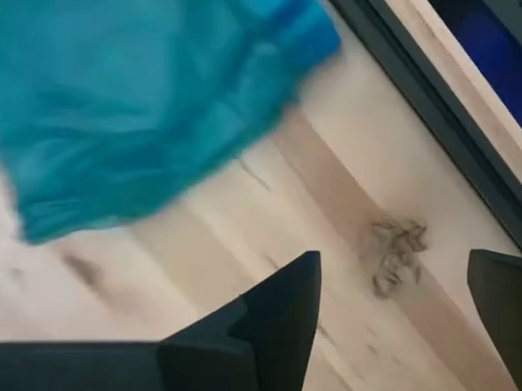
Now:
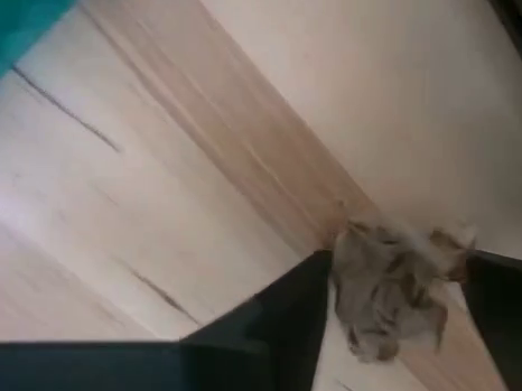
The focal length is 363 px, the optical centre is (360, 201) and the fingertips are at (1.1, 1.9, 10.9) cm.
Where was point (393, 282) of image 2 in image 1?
[393, 254]
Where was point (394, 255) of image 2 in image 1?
[395, 241]
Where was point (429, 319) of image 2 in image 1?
[413, 273]
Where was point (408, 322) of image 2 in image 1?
[403, 274]
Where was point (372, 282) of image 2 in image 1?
[382, 254]
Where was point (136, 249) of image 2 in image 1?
[268, 242]
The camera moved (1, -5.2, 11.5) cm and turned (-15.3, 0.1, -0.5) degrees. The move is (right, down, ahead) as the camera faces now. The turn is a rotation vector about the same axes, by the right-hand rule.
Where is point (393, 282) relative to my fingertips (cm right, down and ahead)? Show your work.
Match in image 1: (393, 254)
Lens distortion: small
With the camera's turn undone = (393, 254) rotated by (15.3, -0.1, 0.5) degrees = (392, 157)
Parallax in y = 157 - 282 = -125 px
Pixels from centre = 157 - 201 = -44 px
Depth = (focal length × move down - pixels from centre × move ahead) / parallax = (363 × (-5.2) - (-44) × 11.5) / (-125) = (-1887.6 - (-506)) / (-125) = -1381.6 / (-125) = 11.1 cm
Right of the camera = (x - centre x) × depth / focal length = (393 - 360) × 11.1 / 363 = 1.0 cm
Down from the camera = (y - centre y) × depth / focal length = (282 - 201) × 11.1 / 363 = 2.5 cm
Offset = (right, down, depth) - fingertips = (1.0, 2.5, 11.1) - (1.1, 1.9, 10.9) = (-0.1, 0.6, 0.2) cm
Is that point where the fingertips would close? yes
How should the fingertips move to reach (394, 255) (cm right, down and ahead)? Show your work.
Match in image 1: (395, 241)
Lens distortion: small
With the camera's turn undone = (395, 241) rotated by (15.3, -0.1, 0.5) degrees = (395, 144)
Parallax in y = 144 - 255 = -111 px
Pixels from centre = 144 - 201 = -57 px
Depth = (focal length × move down - pixels from centre × move ahead) / parallax = (363 × (-5.2) - (-57) × 11.5) / (-111) = (-1887.6 - (-655.5)) / (-111) = -1232.1 / (-111) = 11.1 cm
Right of the camera = (x - centre x) × depth / focal length = (394 - 360) × 11.1 / 363 = 1.0 cm
Down from the camera = (y - centre y) × depth / focal length = (255 - 201) × 11.1 / 363 = 1.7 cm
Offset = (right, down, depth) - fingertips = (1.0, 1.7, 11.1) - (1.1, 1.9, 10.9) = (-0.1, -0.2, 0.2) cm
Is that point where the fingertips would close? yes
